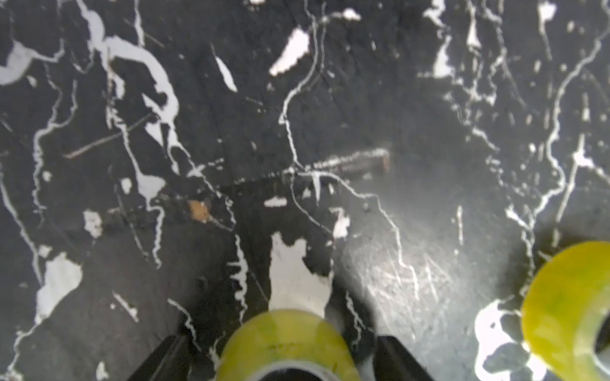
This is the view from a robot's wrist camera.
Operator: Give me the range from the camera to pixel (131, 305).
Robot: It's about 8.8 centimetres away.
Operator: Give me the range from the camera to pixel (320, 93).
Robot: It's about 8.8 centimetres away.
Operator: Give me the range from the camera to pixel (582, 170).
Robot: It's about 10.3 centimetres away.
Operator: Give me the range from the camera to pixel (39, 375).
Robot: It's about 8.7 centimetres away.
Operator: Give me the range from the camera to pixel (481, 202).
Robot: It's about 10.0 centimetres away.
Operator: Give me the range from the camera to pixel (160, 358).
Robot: It's about 7.7 centimetres away.
